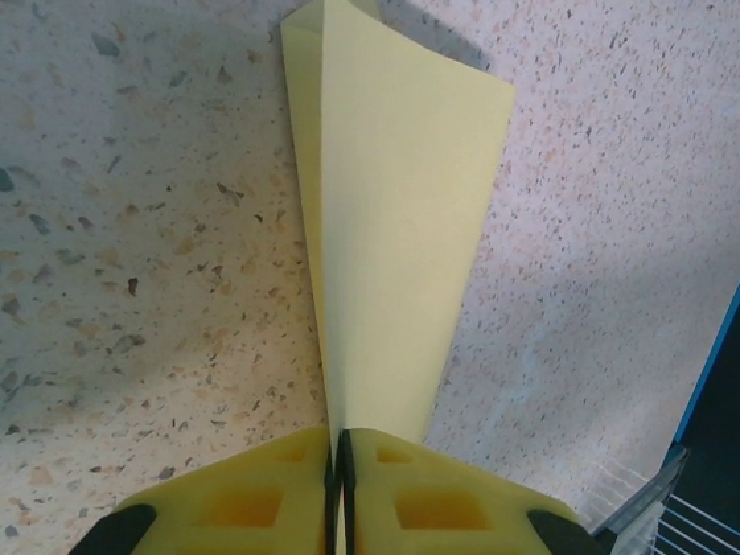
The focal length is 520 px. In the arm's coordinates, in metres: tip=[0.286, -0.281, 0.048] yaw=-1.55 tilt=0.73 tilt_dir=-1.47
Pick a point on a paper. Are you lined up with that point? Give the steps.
Paper: pixel (401, 127)
Spot straight below the gripper: (233, 359)
Error right in the picture ≈ 0.048 m
Error up in the picture ≈ 0.047 m
Picture right, in the arm's axes = (cos(yaw), sin(yaw)) = (cos(-1.55), sin(-1.55)) = (0.021, -1.000)
Picture up, in the arm's axes = (-sin(yaw), cos(yaw)) = (1.000, 0.021)
Move = error right × picture right + error up × picture up = 0.048 × (0.021, -1.000) + 0.047 × (1.000, 0.021) = (0.048, -0.047) m
Goal = tip + move = (0.286, -0.281) + (0.048, -0.047) = (0.334, -0.328) m
Length of the move = √(0.048² + (-0.047)²) = 0.067 m
Lined up (within 0.02 m)? 0.067 ≥ 0.02, so no
